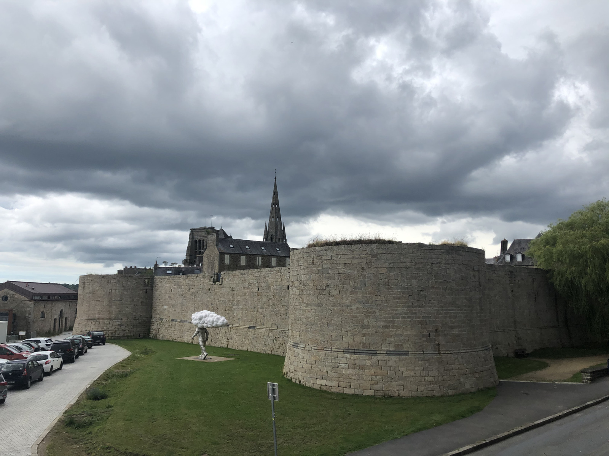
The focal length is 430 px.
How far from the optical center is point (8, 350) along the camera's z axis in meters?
23.8

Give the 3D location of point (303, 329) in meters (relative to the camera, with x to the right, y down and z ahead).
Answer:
(-0.04, 4.47, 18.67)

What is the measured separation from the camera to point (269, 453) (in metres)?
11.1

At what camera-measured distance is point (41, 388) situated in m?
18.9

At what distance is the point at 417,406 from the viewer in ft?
48.6

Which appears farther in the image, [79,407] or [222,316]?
[222,316]

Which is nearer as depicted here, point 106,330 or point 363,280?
point 363,280

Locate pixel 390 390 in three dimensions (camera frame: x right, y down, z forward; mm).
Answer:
(3218, 6087, 15938)

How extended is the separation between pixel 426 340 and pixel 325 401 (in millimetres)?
4573

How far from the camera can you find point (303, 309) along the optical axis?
18.8 m

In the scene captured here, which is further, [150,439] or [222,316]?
[222,316]

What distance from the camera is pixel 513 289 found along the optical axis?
88.2 ft

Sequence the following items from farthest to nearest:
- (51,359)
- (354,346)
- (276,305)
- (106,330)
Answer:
(106,330) → (276,305) → (51,359) → (354,346)

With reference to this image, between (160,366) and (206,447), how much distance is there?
13.3 m

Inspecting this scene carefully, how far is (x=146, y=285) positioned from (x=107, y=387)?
25.0 m

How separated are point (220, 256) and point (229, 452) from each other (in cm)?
4896

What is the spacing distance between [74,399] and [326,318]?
34.3ft

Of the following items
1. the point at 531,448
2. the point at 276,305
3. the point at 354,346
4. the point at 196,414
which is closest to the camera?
the point at 531,448

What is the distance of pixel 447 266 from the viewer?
56.7 feet

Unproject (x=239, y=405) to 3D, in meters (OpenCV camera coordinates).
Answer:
(-2.30, 6.27, 15.01)

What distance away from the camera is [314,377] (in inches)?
687

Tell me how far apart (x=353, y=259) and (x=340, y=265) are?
61 cm

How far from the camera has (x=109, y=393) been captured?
17578 mm
